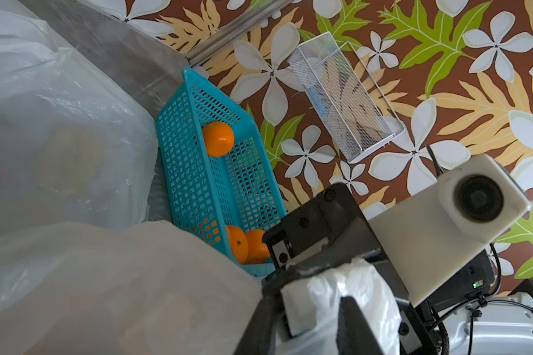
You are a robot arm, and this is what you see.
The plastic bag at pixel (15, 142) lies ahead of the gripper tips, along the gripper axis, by 9 in.
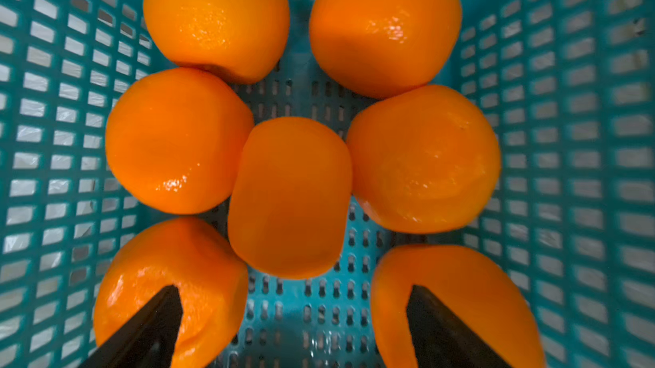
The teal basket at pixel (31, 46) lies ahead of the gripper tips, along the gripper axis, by 2 in.
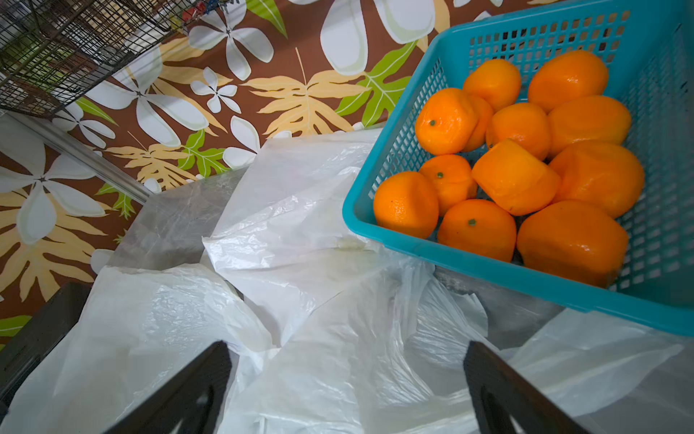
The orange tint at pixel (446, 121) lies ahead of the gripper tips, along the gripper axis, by 10 in.
